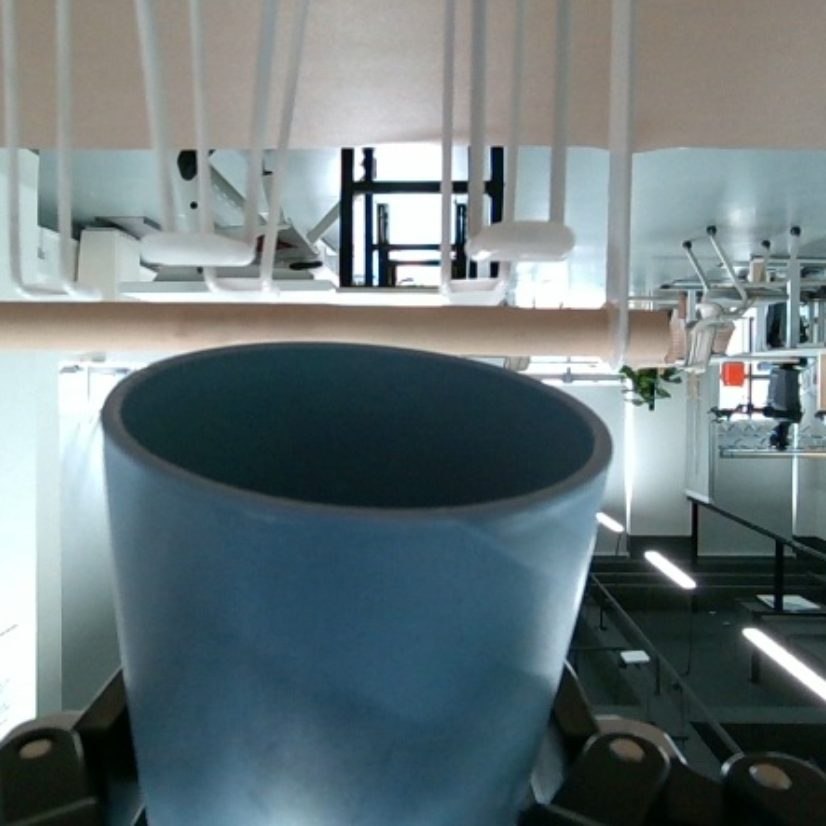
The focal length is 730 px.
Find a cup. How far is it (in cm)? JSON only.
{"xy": [357, 623], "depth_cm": 8.5}
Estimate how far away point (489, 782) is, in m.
0.101
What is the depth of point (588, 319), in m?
0.187
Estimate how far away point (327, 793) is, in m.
0.093
